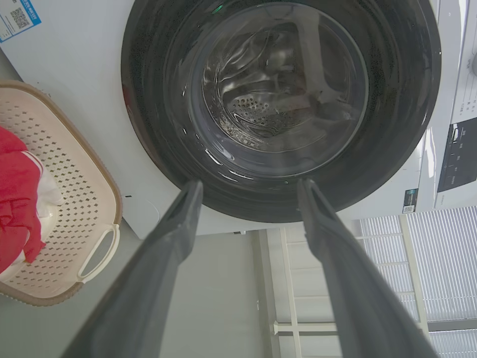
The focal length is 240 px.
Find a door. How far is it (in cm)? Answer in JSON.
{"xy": [400, 99], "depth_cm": 36.3}
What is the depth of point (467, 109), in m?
0.402
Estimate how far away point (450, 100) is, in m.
0.393
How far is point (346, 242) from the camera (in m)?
0.069
